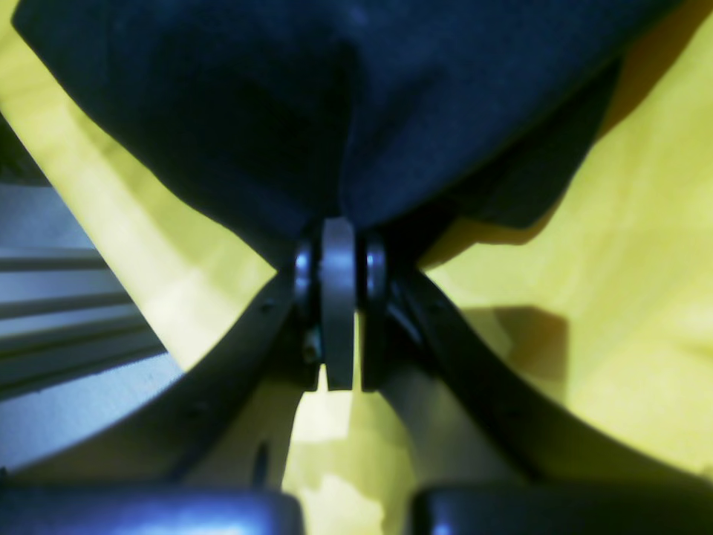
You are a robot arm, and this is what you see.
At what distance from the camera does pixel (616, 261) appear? 5.4 inches
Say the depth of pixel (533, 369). 5.7 inches
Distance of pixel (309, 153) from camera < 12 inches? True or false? True
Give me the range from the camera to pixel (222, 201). 5.5 inches
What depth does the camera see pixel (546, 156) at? 4.9 inches
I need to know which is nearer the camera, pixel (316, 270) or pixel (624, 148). Pixel (316, 270)
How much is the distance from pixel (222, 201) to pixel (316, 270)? 2.5 inches
